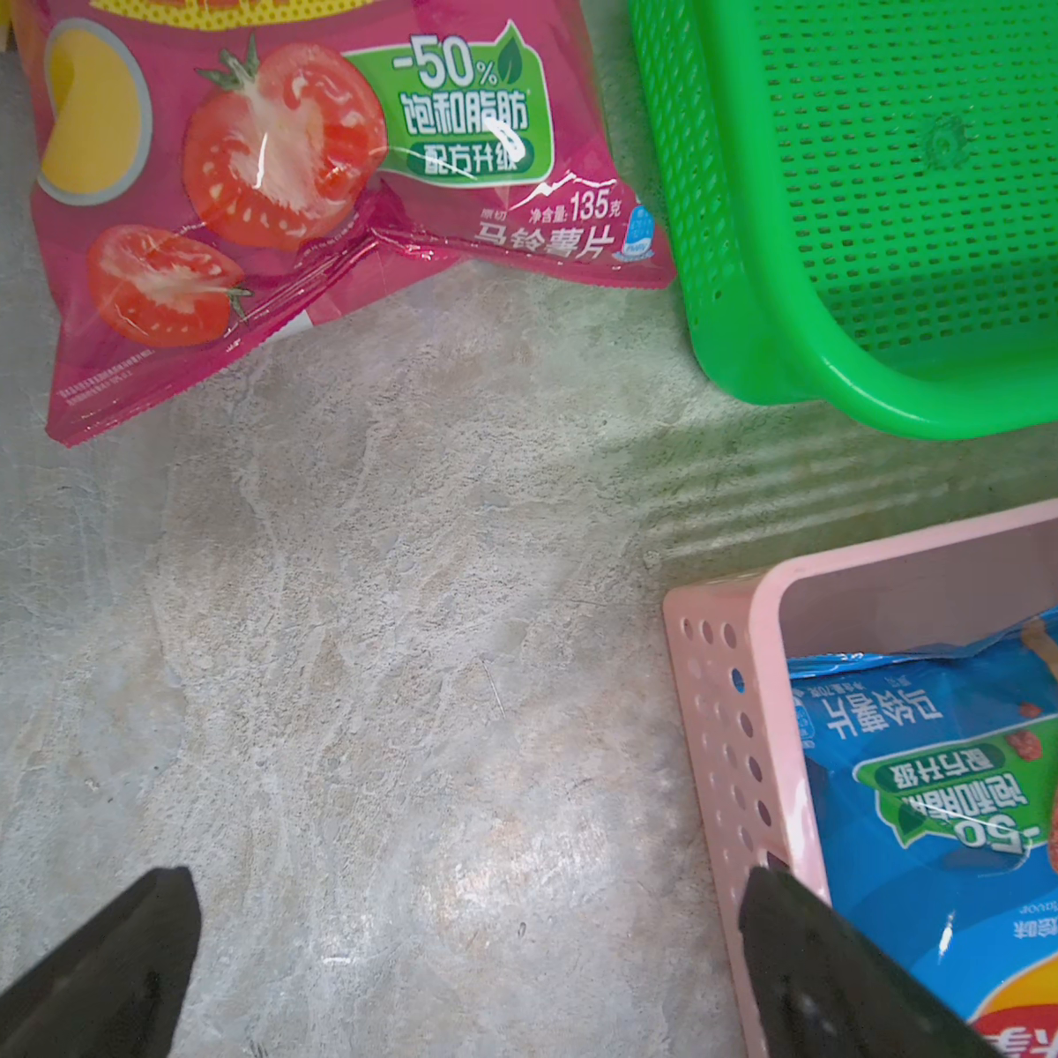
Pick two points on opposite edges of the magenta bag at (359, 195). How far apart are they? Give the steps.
Real size ≈ 16.3 cm
Edges: (35, 222), (616, 175)
Size in pixels = √((616 - 35)² + (222 - 175)²) = 583 px
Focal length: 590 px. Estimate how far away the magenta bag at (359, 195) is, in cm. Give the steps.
Distance from the camera = focal length · real size / size in pixels = 590 · 16.3 / 583 = 16.5 cm
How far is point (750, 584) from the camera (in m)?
0.19
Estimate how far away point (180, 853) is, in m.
0.22
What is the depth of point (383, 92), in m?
0.15
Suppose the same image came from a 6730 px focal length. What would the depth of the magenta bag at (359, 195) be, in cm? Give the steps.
Distance from the camera = focal length · real size / size in pixels = 6730 · 16.3 / 583 = 188.2 cm
